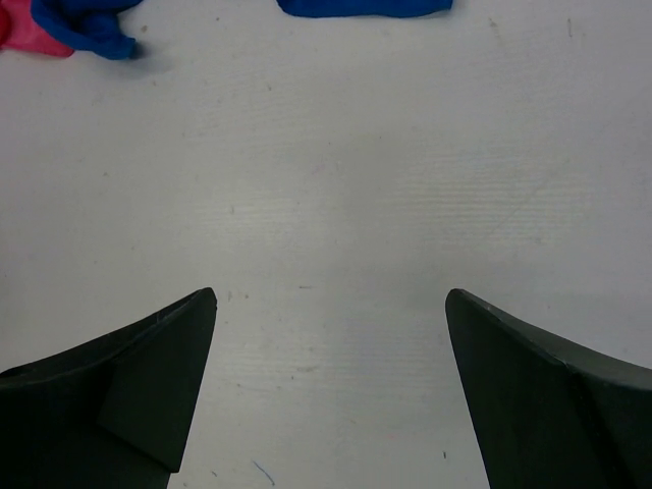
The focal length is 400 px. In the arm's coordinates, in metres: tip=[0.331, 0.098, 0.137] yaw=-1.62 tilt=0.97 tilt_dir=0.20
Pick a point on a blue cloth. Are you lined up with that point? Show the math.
Blue cloth: at (85, 24)
Spot straight below the gripper: (395, 287)
Error right in the picture ≈ -0.242 m
Error up in the picture ≈ 0.208 m
Picture right, in the arm's axes = (cos(yaw), sin(yaw)) = (cos(-1.62), sin(-1.62)) = (-0.049, -0.999)
Picture up, in the arm's axes = (-sin(yaw), cos(yaw)) = (0.999, -0.049)
Move = error right × picture right + error up × picture up = -0.242 × (-0.049, -0.999) + 0.208 × (0.999, -0.049) = (0.220, 0.232) m
Target = tip + move = (0.331, 0.098) + (0.220, 0.232) = (0.551, 0.330) m
Distance to move = √(0.220² + 0.232²) = 0.320 m
Lined up (within 0.02 m)? 0.320 ≥ 0.02, so no
